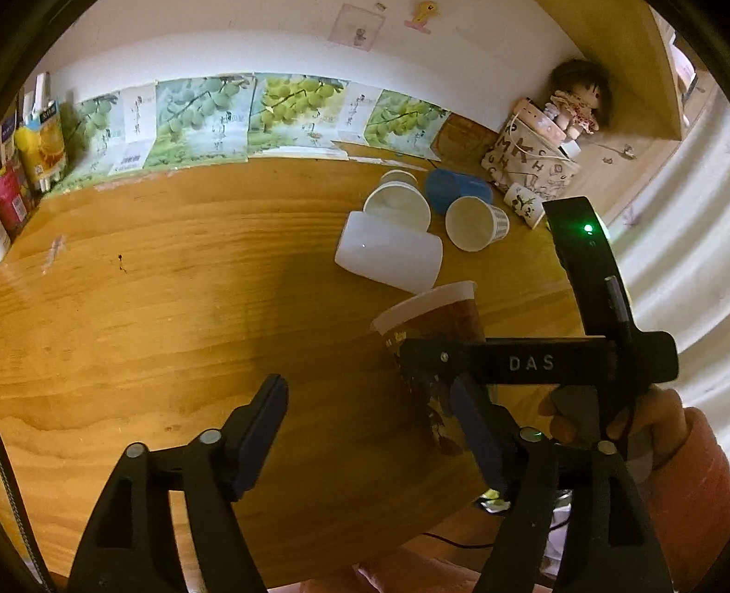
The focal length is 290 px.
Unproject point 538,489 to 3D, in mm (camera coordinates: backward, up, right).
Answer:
(-48, -47, 43)

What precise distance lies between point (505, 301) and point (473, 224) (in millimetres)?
107

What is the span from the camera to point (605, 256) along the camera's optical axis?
104 millimetres

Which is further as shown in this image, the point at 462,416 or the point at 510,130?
the point at 510,130

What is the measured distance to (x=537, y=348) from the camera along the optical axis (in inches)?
4.22

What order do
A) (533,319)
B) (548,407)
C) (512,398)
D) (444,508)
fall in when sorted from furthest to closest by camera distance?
1. (533,319)
2. (512,398)
3. (444,508)
4. (548,407)

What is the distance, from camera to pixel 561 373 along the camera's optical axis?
0.099 metres

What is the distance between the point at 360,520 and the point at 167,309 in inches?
8.58

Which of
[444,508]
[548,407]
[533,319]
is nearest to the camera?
[548,407]

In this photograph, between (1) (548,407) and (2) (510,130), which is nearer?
(1) (548,407)

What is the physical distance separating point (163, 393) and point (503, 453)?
0.678 ft

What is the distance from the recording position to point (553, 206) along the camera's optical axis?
4.91 inches

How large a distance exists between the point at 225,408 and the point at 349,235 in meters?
0.167

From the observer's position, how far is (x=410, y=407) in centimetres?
21.7

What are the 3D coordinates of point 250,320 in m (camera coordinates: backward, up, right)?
(-0.213, -0.019, -0.091)

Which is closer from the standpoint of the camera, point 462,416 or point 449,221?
point 462,416

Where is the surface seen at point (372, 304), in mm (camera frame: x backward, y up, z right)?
(-262, -7, 7)

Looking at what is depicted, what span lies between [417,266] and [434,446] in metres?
0.153

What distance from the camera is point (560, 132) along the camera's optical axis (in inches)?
16.78

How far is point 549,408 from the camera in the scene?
0.145 metres

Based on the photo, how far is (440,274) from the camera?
1.042ft

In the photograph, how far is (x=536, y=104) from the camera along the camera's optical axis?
466 mm

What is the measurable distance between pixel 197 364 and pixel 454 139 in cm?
61.1
